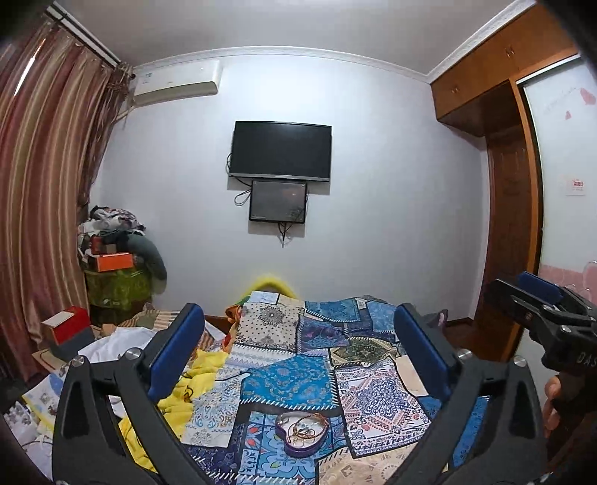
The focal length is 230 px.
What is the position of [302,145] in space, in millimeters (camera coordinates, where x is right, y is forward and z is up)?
(23, 1591, 700)

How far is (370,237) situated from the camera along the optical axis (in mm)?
1753

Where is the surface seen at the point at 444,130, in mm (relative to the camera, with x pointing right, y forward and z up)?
(1428, 1734, 1086)

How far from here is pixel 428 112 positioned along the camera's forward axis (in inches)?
67.20

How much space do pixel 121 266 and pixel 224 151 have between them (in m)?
1.145

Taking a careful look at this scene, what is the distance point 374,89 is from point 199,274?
2.179 m

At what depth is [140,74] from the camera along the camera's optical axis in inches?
56.41

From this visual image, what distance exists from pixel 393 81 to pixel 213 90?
163.7 cm

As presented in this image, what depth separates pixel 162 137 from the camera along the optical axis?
156.5 centimetres

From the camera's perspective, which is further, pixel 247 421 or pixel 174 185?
pixel 174 185

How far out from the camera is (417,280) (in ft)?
5.990

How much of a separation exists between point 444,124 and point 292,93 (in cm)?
150.3

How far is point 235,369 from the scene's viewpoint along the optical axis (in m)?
0.606

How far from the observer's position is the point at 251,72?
1.565 meters

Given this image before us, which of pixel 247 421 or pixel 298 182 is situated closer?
pixel 247 421

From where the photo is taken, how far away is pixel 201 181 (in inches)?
64.00

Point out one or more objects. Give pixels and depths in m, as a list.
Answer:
- purple heart-shaped tin [302,432]: 0.310 m
- dark television [281,151]: 1.583 m
- patchwork bedspread [287,384]: 0.480 m

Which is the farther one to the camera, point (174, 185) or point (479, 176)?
point (479, 176)
